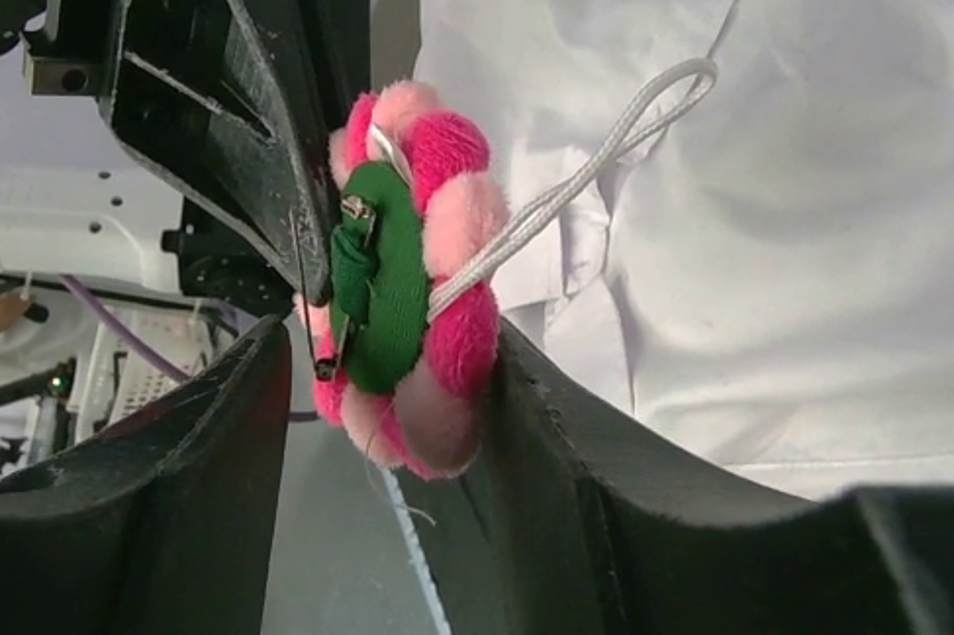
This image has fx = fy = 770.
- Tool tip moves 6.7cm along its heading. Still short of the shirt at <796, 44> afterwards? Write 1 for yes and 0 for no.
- 1
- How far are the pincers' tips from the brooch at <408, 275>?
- 2.4cm.
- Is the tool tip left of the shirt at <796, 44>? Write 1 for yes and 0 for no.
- 1
